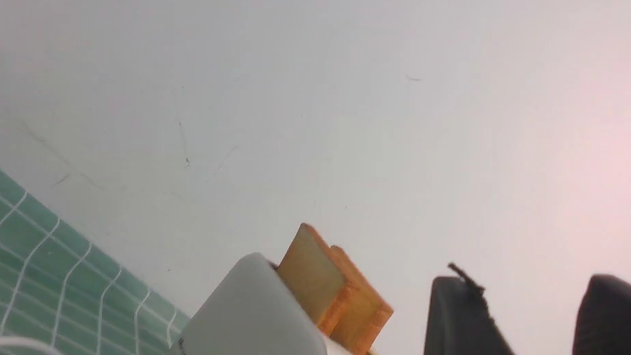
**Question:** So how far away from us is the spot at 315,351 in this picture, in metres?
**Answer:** Approximately 0.473 m

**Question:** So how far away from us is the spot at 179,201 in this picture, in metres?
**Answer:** Approximately 0.794 m

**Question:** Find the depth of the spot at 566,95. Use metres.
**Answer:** Approximately 0.906 m

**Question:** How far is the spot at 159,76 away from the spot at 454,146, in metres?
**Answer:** Approximately 0.417 m

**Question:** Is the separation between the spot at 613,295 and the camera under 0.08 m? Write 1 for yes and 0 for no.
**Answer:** 0

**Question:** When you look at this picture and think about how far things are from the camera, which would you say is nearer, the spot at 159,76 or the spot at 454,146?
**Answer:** The spot at 159,76

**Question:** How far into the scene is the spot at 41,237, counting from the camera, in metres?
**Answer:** Approximately 0.700 m

